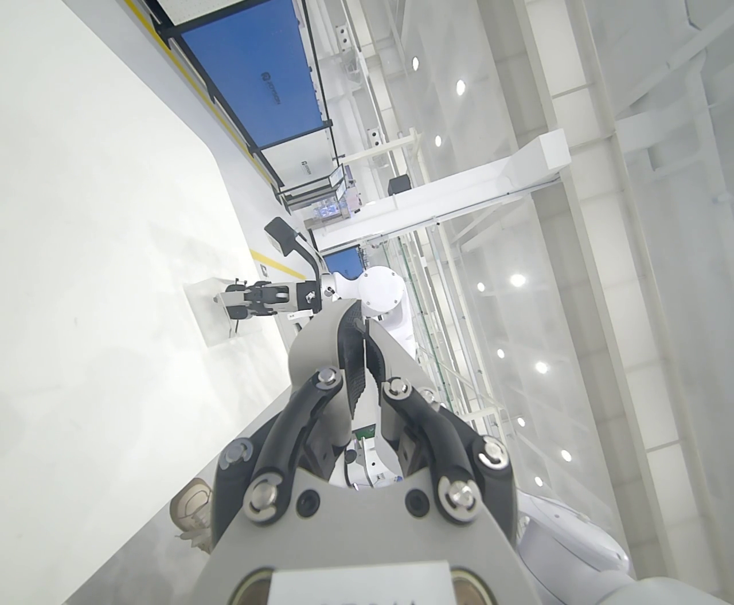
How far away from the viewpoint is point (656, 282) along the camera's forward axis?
2177 mm

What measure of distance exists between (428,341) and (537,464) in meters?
2.399

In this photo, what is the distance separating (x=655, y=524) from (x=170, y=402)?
4640mm

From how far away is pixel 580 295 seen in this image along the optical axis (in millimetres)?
2668

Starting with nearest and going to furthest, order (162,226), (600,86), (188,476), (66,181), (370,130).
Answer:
1. (66,181)
2. (188,476)
3. (162,226)
4. (600,86)
5. (370,130)

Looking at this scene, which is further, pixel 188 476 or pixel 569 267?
pixel 569 267

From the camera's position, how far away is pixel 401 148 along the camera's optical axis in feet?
13.680

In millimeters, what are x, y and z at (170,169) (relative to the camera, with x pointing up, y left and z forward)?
(223, 306, 422)

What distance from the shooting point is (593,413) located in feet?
9.335

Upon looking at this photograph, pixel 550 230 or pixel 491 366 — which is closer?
pixel 550 230

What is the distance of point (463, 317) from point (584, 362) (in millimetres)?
1855

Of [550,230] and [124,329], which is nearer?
[124,329]

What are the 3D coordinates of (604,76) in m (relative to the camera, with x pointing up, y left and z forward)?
(1.971, -2.151, 2.204)

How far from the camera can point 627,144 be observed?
2151 mm

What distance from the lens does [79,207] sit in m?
0.249

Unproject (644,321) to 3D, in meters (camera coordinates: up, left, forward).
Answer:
(-0.155, -2.608, 2.295)

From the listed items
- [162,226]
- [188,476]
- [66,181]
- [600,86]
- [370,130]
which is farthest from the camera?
[370,130]

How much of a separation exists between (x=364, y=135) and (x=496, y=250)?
2669mm

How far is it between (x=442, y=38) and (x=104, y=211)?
15.155 ft

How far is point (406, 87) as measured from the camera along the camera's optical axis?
13.445ft

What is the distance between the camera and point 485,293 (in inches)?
156.40

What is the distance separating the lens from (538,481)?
3.904 meters

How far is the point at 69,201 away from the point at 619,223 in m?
3.391
